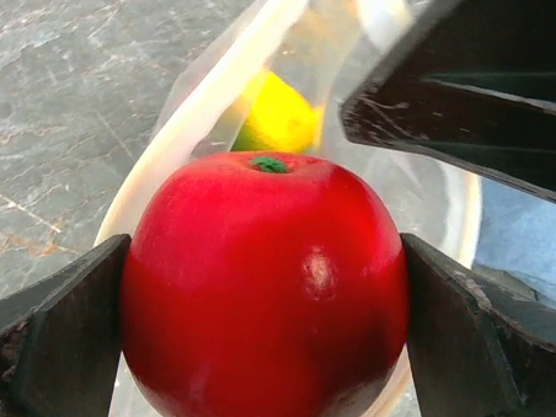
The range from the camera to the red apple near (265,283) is 0.10 metres.
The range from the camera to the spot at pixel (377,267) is 0.11 metres.
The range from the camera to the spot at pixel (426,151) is 0.14 metres.
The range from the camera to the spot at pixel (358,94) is 0.14 metres.
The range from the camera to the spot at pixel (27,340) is 0.08 metres.
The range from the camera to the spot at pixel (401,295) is 0.12 metres.
